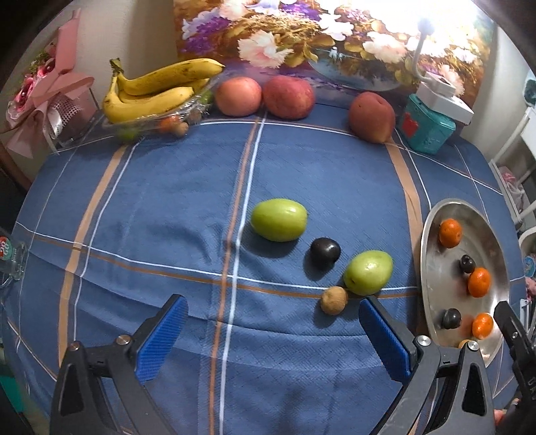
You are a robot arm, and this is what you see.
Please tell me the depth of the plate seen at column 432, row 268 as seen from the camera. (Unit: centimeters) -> 18.7 centimeters
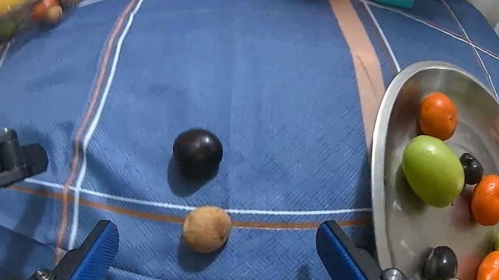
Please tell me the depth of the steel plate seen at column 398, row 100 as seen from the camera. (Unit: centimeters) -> 12.9 centimeters
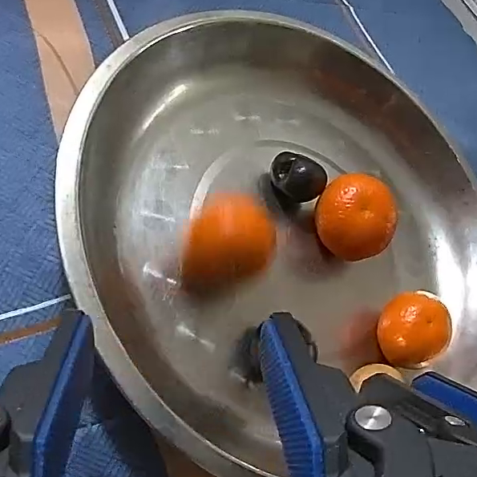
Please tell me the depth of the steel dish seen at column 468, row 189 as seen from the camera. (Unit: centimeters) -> 24.3 centimeters
